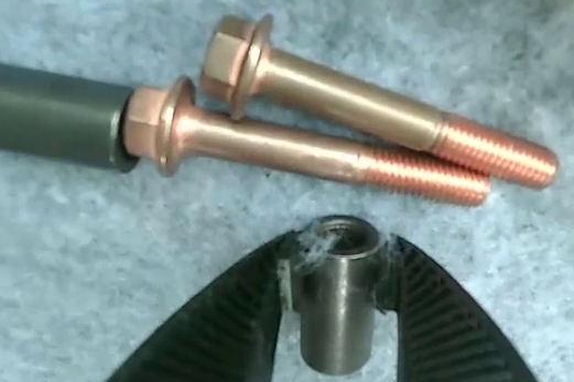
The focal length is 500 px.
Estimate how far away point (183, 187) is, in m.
0.115
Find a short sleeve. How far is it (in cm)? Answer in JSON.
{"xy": [335, 304], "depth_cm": 10.7}
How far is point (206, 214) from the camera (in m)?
0.118
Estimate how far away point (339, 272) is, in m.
0.104
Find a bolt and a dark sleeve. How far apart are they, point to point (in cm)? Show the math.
Bolt: at (357, 107), depth ~ 9.6 cm
Dark sleeve: at (49, 117), depth ~ 9.3 cm
Offset across the image ~ 5.7 cm
Depth offset = 9.6 - 9.3 = 0.3 cm
Straight-line distance = sqrt(offset across the image**2 + depth offset**2) = sqrt(5.7**2 + 0.3**2) = 5.7 cm
